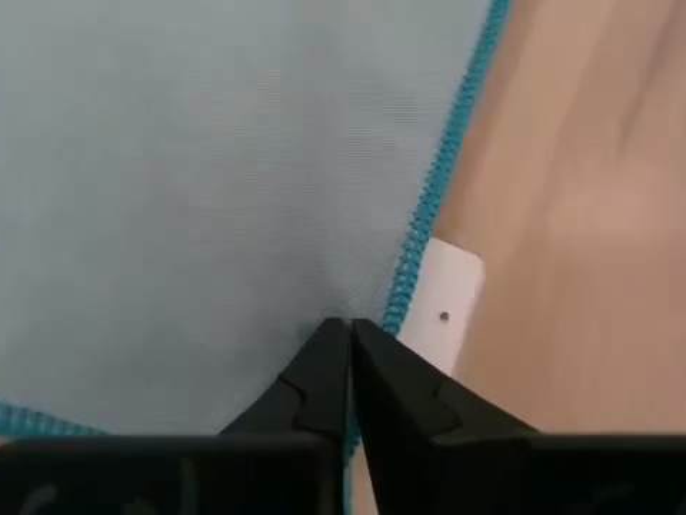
1. Distance, the spot at x=363, y=248 to the small white tag at x=439, y=303 (inches)?
1.1
2. Measure how far the spot at x=588, y=22 and the spot at x=152, y=148 are from each other. Give it in inches.
5.4
3. For the spot at x=29, y=198 and the spot at x=317, y=239, which is farther from the camera?
spot at x=317, y=239
4. Give the depth of the small white tag at x=439, y=303 relative to the camera. Give it in inches.
4.9
5. How far off is the spot at x=152, y=148 from whoever took this picture (inches)?
3.7
6. How far into the scene is the spot at x=526, y=288, counting from the camera (inches)?
5.4
7. What's the length of the vector from the spot at x=526, y=288 to the spot at x=317, y=239 (inches)?
2.6
8. distance camera the spot at x=403, y=180
Give it in inches.
4.7
